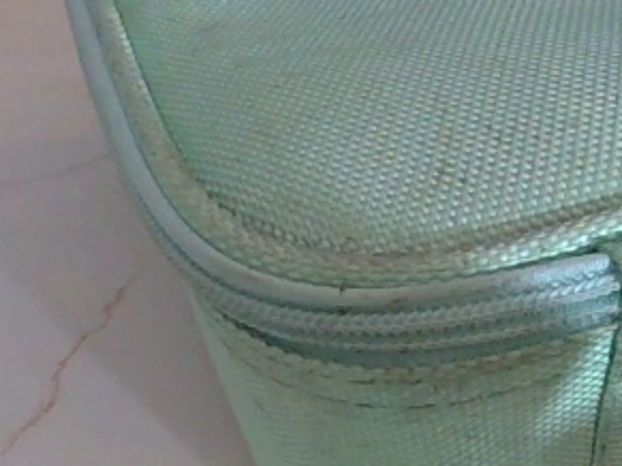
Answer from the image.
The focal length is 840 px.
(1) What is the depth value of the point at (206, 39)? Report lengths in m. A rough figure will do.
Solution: Maybe 0.15 m.
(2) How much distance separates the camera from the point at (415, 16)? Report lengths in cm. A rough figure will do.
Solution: Depth: 15 cm.
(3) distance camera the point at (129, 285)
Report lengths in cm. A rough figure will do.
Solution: That's 24 cm.
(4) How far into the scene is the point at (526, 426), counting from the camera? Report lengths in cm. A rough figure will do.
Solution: Around 12 cm.
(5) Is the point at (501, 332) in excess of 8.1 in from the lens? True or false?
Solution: false
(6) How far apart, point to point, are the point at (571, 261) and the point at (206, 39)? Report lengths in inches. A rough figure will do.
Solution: 3 in
